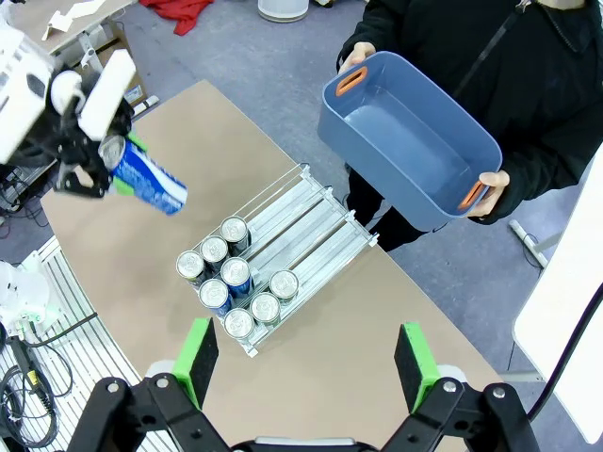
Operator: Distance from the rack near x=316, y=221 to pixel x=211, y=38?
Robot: Around 2.070 m.
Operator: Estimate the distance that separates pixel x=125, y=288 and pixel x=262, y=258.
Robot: Around 0.322 m.
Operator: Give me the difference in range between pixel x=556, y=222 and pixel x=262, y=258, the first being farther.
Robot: Around 1.168 m.
